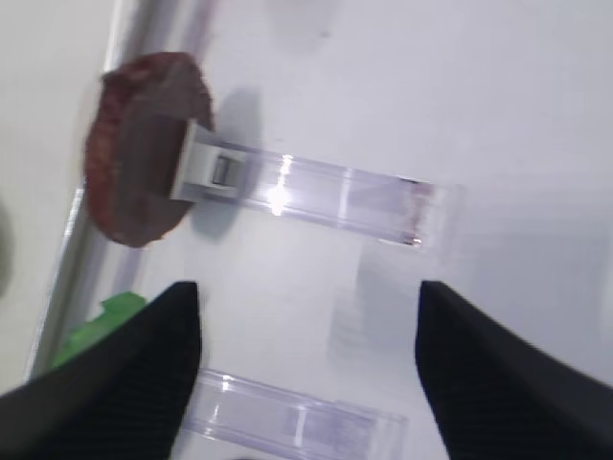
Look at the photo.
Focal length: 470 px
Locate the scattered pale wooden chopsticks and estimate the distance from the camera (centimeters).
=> The camera can't see the scattered pale wooden chopsticks from here.
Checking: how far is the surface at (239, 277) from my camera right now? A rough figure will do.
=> The distance between the lens and the surface at (239, 277) is 26 centimetres.
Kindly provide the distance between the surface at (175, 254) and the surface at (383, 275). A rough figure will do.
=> Between the surface at (175, 254) and the surface at (383, 275), the distance is 12 centimetres.
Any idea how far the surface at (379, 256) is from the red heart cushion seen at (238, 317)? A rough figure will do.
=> I can't tell, because I don't see any red heart cushion.
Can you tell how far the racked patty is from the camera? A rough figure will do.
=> The distance between the lens and the racked patty is 19 centimetres.
